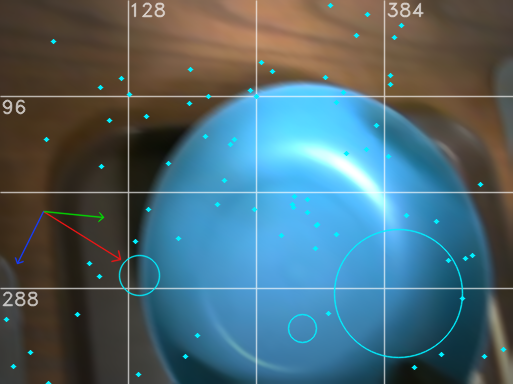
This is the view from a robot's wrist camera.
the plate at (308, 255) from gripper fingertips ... 214 millimetres
